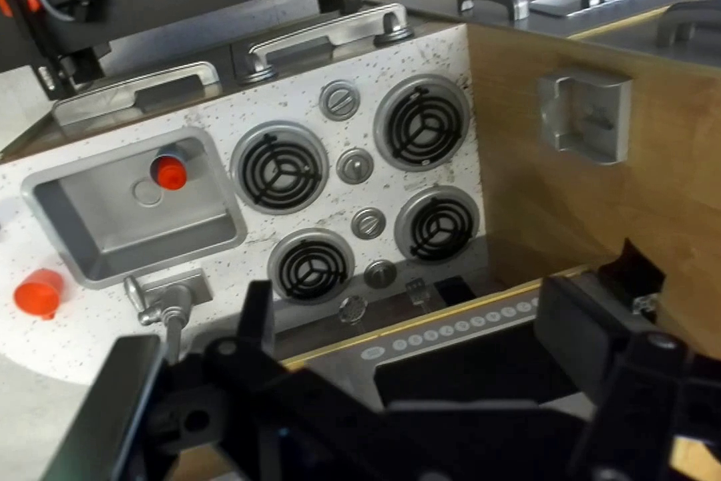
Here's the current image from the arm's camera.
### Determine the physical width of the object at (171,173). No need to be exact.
0.05 m.

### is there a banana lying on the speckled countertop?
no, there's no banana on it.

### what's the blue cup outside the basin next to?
that cup is orange-red, not blue; it's near the faucet

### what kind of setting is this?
a toy kitchen

